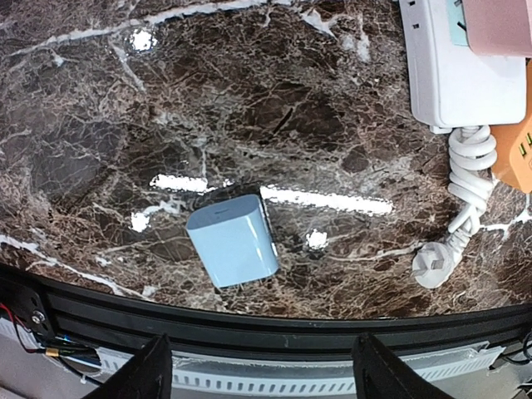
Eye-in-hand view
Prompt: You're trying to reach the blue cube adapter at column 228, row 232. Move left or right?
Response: left

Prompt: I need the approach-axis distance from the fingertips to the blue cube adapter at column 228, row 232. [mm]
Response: 65 mm

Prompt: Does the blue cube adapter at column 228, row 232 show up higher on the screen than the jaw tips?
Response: yes

